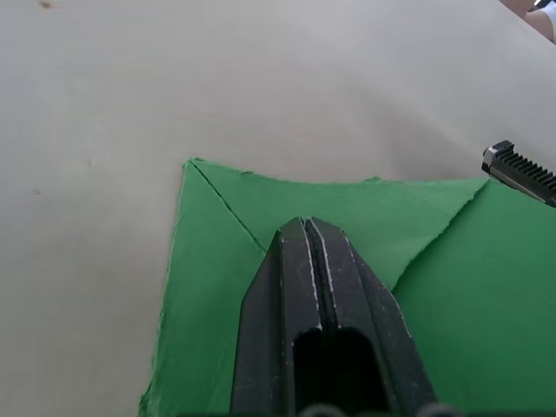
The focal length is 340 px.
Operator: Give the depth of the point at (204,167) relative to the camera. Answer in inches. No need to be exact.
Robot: around 5 in
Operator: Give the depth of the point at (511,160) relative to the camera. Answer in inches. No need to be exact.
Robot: around 5 in
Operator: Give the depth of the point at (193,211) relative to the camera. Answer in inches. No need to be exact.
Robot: around 4 in
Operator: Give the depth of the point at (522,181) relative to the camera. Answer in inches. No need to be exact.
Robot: around 5 in
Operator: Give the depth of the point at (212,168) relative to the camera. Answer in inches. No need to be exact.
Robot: around 5 in
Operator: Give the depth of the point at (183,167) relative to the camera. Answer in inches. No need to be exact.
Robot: around 5 in
